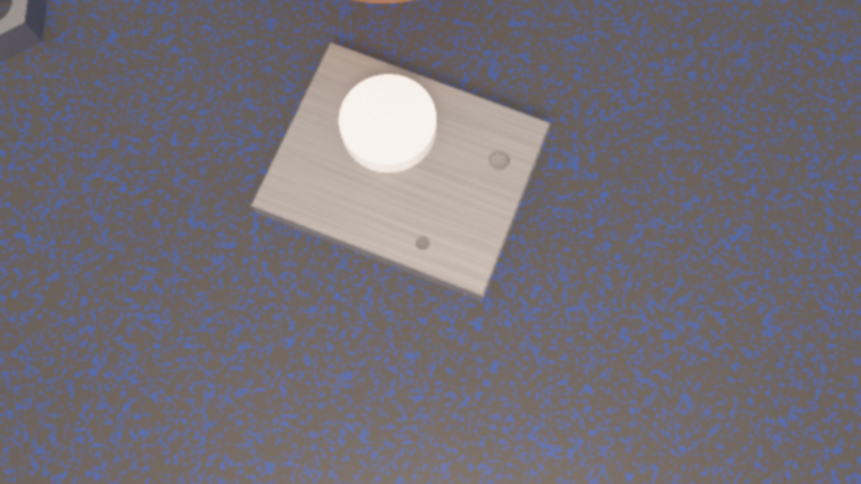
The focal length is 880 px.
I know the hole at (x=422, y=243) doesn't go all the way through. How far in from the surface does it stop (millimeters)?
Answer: 4
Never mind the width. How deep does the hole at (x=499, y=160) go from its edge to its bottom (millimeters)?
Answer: 4
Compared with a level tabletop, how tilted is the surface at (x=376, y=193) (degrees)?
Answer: 0
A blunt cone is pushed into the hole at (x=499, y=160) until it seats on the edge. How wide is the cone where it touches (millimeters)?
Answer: 7
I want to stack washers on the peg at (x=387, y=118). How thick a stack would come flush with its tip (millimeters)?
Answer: 8
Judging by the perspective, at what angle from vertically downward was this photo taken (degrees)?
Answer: 14
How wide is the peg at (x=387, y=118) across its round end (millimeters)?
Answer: 30
